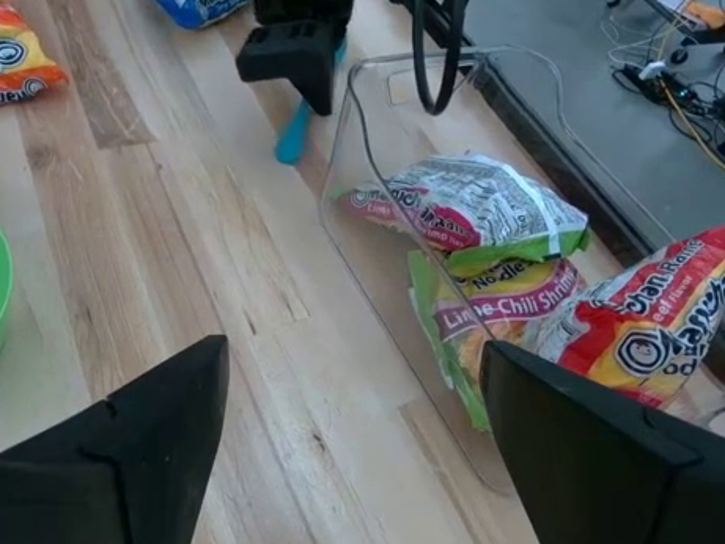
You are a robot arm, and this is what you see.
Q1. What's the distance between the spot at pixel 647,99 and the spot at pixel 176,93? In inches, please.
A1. 111.4 in

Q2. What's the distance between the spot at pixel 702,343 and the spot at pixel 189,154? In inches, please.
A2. 12.5 in

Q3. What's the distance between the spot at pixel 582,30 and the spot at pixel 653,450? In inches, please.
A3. 130.6 in

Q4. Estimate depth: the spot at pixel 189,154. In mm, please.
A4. 353 mm

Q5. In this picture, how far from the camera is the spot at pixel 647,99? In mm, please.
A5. 2653 mm

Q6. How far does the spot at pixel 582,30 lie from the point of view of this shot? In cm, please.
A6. 288.3 cm

